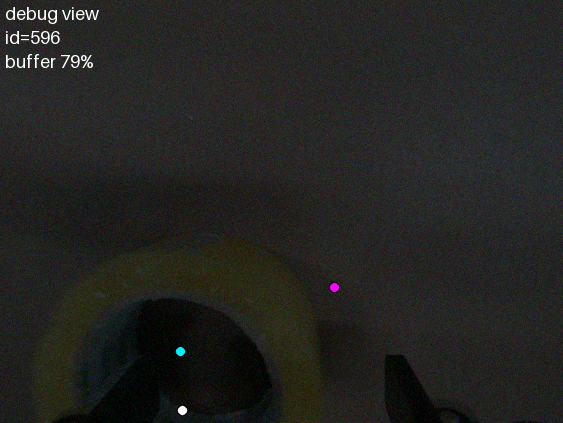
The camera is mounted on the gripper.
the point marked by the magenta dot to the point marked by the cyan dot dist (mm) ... 77
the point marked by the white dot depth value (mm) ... 180
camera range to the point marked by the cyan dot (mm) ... 177
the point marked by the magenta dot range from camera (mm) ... 170
